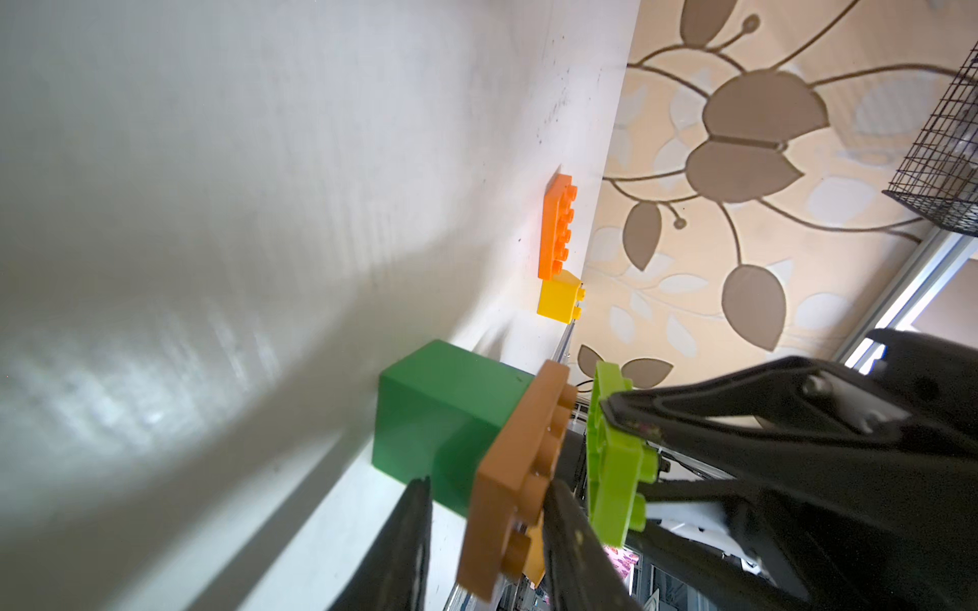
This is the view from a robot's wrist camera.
Query: Please say whether the green brick at x=440, y=417 lies to the right of the robot's hand. (yes/no)
Result: no
Query: Which ways, and how much each, should the gripper shift so its fingertips land on the brown plate at x=508, y=476?
Result: 0.4 centimeters right; 2.6 centimeters up; 1.4 centimeters back
Query: In the direction the fingers point, how far is the green brick at x=440, y=417 ahead of the jaws?
Result: 0.8 centimeters
